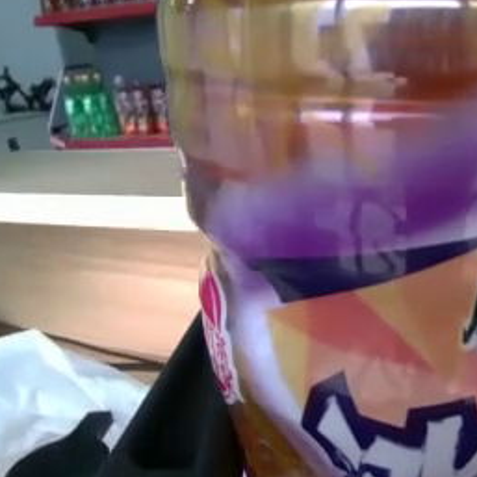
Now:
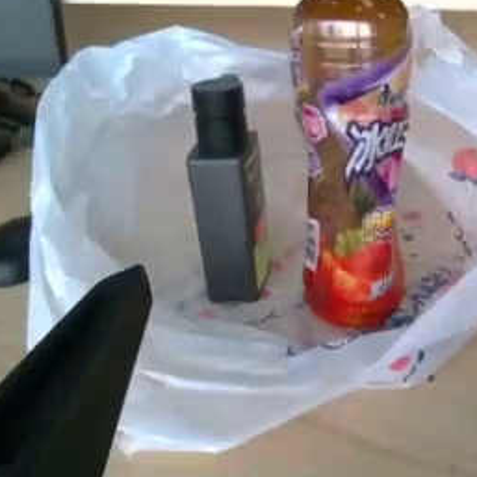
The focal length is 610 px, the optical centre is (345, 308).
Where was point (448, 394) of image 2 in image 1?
out of view
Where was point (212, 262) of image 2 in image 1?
out of view
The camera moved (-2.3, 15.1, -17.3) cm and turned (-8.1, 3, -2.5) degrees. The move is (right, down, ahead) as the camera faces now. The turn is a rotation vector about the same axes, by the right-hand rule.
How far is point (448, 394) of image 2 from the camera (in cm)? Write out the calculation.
Same point in image 1: out of view, so can't triangulate
Estimated depth ~ 32.4 cm
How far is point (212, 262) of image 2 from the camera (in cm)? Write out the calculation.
Same point in image 1: out of view, so can't triangulate
Estimated depth ~ 37.8 cm
